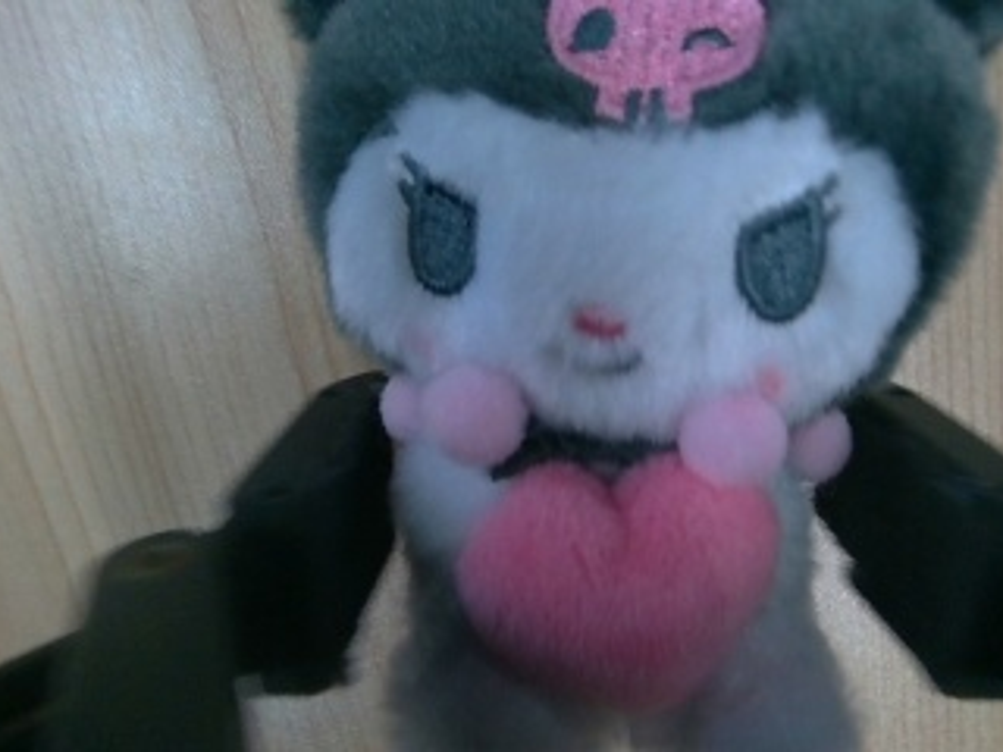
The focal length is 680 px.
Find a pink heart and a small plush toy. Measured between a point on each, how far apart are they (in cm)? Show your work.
Pink heart: pixel (615, 574), depth ≈ 5.4 cm
Small plush toy: pixel (644, 192), depth ≈ 5.4 cm
Gap across the image ≈ 3.1 cm
Depth gap = 5.4 - 5.4 = 0.0 cm
Straight-line distance = √(gap across the image² + depth gap²) = √(3.1² + 0.0²) = 3.1 cm
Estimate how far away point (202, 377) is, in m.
0.110
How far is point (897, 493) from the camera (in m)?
0.073
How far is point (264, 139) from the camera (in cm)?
10.3
